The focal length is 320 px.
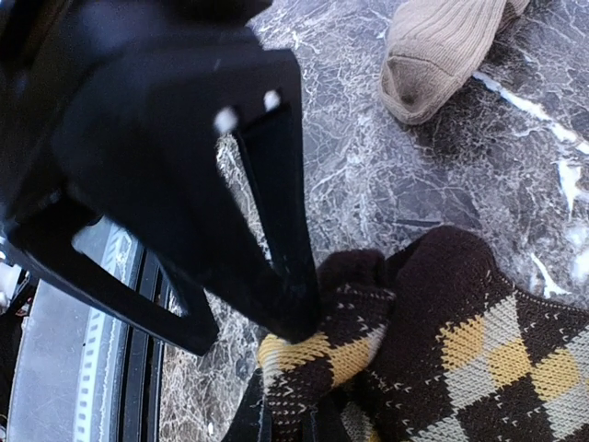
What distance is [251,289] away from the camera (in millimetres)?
60

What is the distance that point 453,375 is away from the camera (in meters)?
0.067

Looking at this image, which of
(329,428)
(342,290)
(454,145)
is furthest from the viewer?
(454,145)

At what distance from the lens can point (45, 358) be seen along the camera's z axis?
28.5 centimetres

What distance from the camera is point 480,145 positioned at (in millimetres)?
103

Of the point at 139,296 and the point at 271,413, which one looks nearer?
the point at 271,413

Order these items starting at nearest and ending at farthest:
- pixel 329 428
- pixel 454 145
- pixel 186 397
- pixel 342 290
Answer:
pixel 329 428
pixel 342 290
pixel 454 145
pixel 186 397

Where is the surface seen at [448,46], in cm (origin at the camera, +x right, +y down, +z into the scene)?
(6.3, -6.8, 9.8)

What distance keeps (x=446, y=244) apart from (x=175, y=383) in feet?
0.463

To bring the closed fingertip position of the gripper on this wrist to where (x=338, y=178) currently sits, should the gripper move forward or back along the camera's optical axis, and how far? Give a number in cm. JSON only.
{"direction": "forward", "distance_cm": 4.7}

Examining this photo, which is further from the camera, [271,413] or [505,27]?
[505,27]

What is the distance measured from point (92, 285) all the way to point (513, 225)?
13.0 centimetres

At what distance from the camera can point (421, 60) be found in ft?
0.340

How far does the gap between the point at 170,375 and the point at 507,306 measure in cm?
15.5

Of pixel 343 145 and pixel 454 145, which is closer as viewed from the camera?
pixel 454 145

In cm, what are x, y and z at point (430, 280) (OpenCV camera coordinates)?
(3.9, 1.6, 7.9)

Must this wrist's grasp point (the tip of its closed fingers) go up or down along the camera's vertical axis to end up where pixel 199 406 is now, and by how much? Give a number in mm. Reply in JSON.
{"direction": "down", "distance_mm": 33}

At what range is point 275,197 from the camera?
81mm

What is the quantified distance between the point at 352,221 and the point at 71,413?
0.272 meters

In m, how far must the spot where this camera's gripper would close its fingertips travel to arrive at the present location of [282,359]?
0.027

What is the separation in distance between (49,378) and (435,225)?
38.9cm

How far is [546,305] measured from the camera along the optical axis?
65 mm

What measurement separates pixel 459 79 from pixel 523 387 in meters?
0.100

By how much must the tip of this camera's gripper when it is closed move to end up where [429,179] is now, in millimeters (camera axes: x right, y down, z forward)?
(55, -68, 18)

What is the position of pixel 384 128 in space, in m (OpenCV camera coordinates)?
(0.046, -0.043, 0.138)

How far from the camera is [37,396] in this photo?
0.261m

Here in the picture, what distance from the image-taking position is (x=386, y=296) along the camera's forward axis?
0.083 meters
